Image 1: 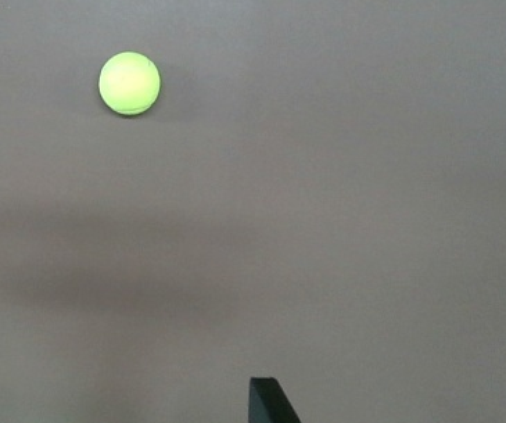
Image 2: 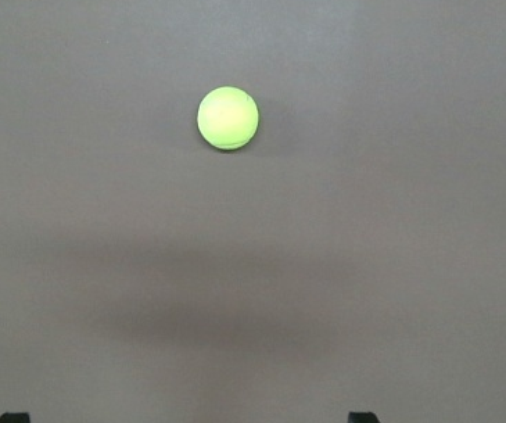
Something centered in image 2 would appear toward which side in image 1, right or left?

left

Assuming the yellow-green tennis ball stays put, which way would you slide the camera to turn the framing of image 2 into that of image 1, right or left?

right

